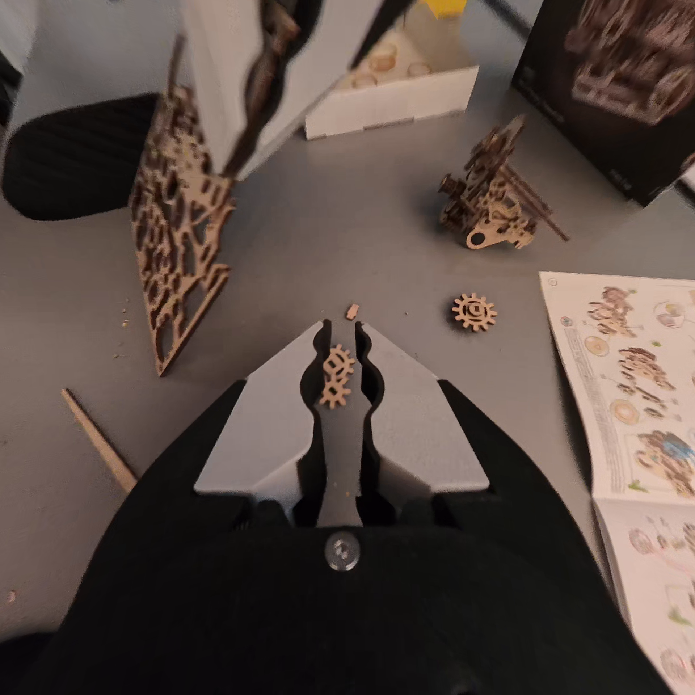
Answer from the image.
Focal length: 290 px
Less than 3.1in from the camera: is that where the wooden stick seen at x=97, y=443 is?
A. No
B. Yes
A. No
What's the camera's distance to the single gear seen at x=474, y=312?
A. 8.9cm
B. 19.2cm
B. 19.2cm
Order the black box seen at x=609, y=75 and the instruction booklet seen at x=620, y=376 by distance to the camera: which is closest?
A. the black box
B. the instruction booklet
B. the instruction booklet
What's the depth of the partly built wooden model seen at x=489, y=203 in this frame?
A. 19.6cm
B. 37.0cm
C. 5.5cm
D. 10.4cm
A. 19.6cm
